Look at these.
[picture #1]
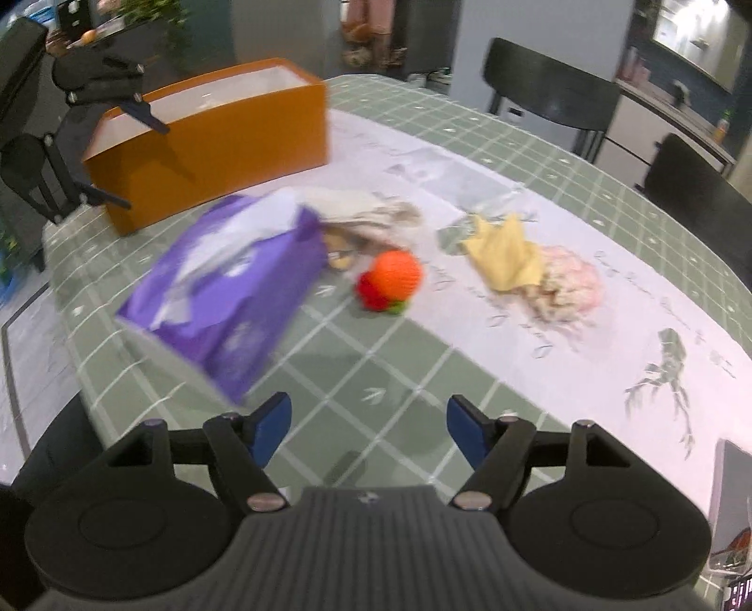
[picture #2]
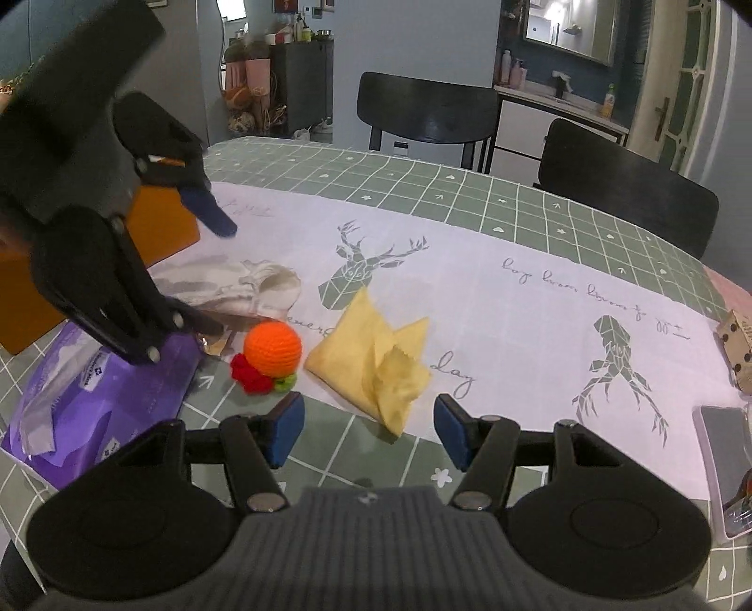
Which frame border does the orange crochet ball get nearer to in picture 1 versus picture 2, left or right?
right

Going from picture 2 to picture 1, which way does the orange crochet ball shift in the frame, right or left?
right

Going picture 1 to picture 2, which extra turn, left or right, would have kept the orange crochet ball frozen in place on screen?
left

